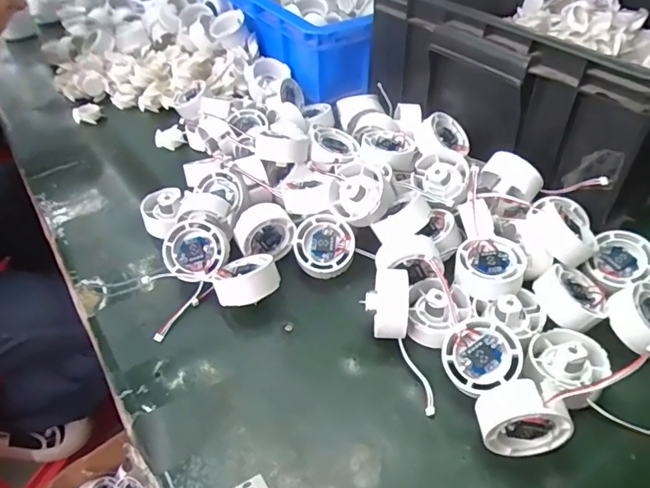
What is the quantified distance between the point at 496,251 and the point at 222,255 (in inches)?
9.37

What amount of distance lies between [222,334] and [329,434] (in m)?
0.127

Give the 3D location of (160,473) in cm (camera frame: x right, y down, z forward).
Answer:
(-10.8, 15.1, 32.2)

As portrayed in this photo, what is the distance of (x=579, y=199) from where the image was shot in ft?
1.475

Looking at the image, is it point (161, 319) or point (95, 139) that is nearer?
point (161, 319)

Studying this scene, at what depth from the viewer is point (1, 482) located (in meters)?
0.900

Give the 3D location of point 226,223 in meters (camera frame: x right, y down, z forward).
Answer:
(-0.094, -0.019, 0.465)

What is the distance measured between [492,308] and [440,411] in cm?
10.0

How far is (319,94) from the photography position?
63.7 cm

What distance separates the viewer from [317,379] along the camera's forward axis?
0.371 metres

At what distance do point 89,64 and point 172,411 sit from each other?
607 millimetres

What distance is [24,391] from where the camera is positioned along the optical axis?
0.818m

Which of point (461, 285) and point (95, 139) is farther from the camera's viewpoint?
point (95, 139)

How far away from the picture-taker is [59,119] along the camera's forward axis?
0.688 metres

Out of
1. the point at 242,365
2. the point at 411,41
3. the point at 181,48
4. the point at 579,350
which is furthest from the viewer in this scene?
the point at 181,48

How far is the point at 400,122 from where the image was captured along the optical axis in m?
0.558

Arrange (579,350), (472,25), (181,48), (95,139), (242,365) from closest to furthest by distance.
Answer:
(579,350) → (242,365) → (472,25) → (95,139) → (181,48)

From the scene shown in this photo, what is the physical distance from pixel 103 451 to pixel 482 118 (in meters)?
0.821

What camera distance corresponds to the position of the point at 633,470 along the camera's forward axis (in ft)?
1.023

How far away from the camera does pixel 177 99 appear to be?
683mm

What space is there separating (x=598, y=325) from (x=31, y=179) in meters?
0.613

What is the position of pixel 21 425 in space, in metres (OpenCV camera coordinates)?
(-0.544, 0.325, 0.877)

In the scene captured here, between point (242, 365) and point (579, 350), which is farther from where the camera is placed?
point (242, 365)
